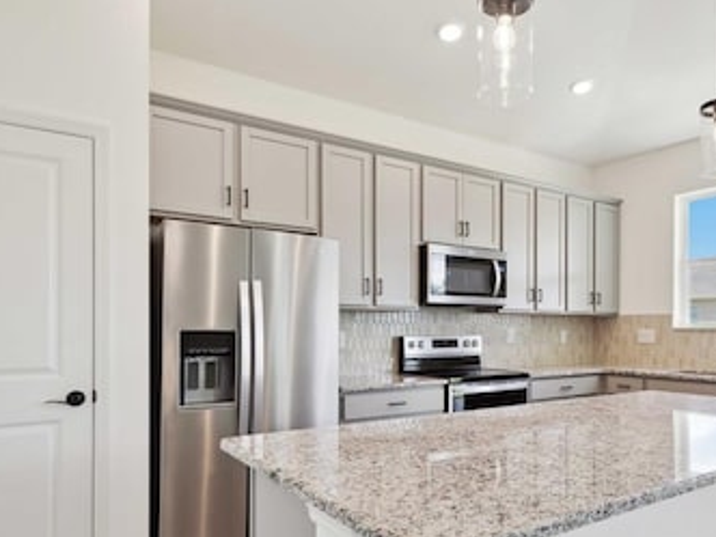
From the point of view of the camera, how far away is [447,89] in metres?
3.85

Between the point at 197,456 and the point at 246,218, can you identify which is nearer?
the point at 197,456

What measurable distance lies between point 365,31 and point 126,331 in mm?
1973

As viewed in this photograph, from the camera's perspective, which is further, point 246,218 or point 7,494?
point 246,218

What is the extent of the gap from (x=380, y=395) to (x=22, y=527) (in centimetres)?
168

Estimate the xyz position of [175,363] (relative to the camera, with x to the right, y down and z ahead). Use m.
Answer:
(-0.79, 0.44, 2.76)

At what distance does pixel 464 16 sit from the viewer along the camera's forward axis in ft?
10.2

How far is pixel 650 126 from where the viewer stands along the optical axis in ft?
13.5

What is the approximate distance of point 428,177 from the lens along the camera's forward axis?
154 inches

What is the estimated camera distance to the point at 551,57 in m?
3.41

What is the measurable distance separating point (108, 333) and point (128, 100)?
39.3 inches

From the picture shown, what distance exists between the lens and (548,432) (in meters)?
1.63

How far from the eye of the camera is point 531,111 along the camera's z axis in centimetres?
408

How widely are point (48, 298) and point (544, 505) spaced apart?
2231 millimetres

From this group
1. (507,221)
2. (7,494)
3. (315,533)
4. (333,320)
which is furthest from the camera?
(507,221)

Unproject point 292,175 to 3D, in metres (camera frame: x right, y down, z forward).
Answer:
(-0.33, -0.52, 3.47)

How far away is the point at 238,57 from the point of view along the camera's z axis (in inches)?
141

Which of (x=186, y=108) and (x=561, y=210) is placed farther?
(x=561, y=210)

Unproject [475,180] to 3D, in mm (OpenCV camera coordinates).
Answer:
(877, -625, 4112)

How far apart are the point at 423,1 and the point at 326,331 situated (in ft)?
5.76

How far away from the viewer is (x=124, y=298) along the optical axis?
8.73 feet

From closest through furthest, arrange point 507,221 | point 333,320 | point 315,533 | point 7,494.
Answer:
point 315,533, point 7,494, point 333,320, point 507,221

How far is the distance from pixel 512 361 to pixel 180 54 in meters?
3.10
